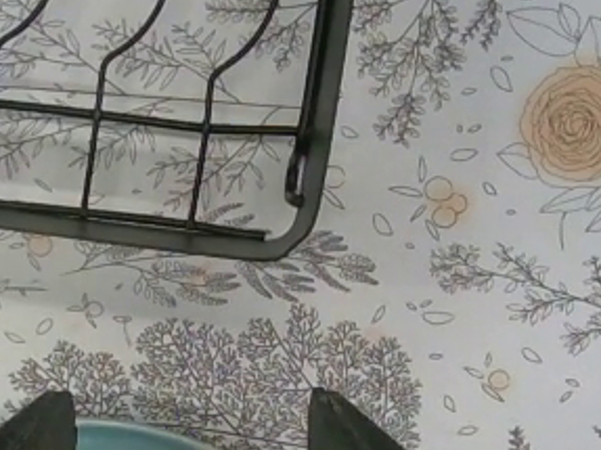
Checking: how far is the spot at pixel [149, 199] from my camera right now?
29.1 cm

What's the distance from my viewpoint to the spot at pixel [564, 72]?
29.6 cm

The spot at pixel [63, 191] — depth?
28.9 cm

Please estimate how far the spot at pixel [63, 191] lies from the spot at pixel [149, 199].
3.1 cm

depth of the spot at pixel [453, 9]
29.2 cm

